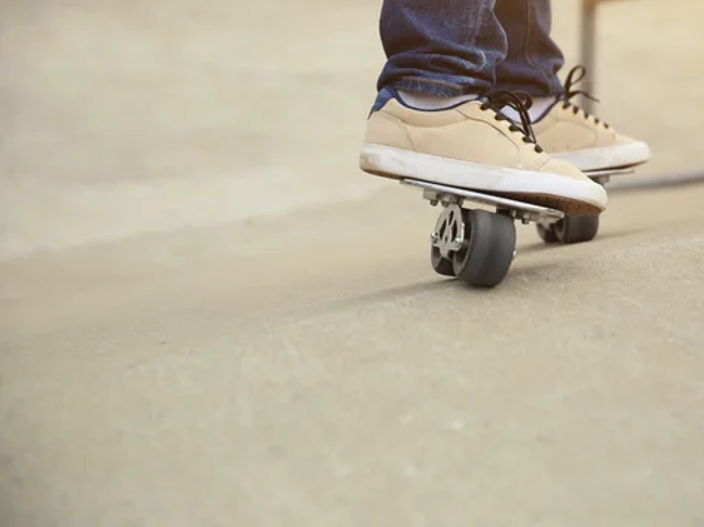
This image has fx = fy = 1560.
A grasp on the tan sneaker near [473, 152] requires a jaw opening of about 0.3 ft.
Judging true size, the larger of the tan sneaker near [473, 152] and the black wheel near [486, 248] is the tan sneaker.
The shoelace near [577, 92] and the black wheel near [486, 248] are 1.4 ft apart.
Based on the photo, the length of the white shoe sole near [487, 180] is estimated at 0.9 ft.
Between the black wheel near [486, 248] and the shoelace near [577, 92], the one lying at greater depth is the shoelace.
